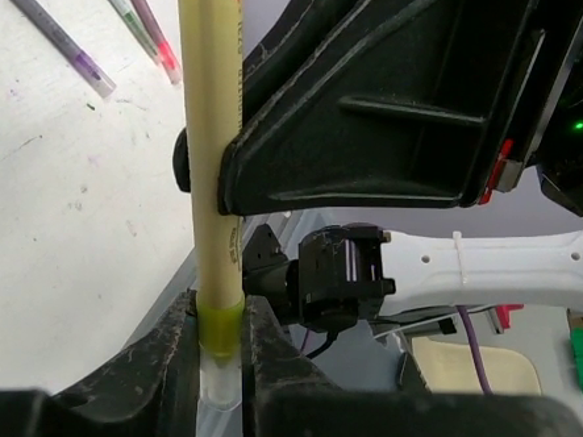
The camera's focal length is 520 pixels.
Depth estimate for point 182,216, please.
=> About 47.4 cm from the camera.
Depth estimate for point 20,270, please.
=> About 31.3 cm from the camera.
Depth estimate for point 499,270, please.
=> About 44.0 cm from the camera.
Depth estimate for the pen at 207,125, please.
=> About 10.0 cm from the camera.
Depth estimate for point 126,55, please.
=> About 46.4 cm from the camera.
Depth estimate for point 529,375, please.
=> About 218.4 cm from the camera.
